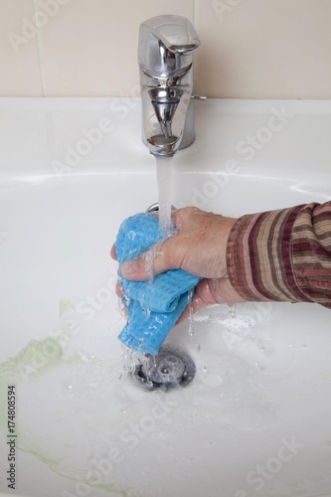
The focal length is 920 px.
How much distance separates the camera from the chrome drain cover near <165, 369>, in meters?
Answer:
0.952 meters
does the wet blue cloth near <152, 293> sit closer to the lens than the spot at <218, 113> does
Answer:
yes
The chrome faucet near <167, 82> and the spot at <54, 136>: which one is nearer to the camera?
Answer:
the chrome faucet near <167, 82>
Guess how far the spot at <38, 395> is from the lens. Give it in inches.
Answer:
35.4 inches
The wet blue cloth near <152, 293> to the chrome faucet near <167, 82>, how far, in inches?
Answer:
7.7 inches
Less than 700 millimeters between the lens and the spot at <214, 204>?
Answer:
no
